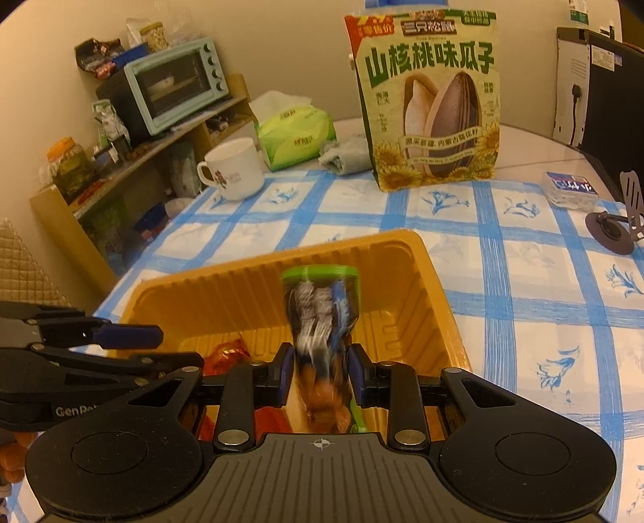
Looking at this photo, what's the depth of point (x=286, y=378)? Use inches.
4.0 in
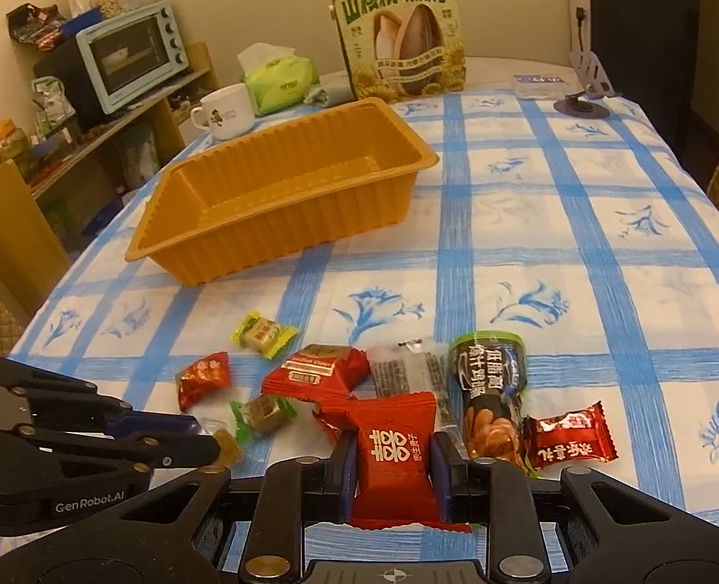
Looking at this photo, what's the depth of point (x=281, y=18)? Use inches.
48.3 in
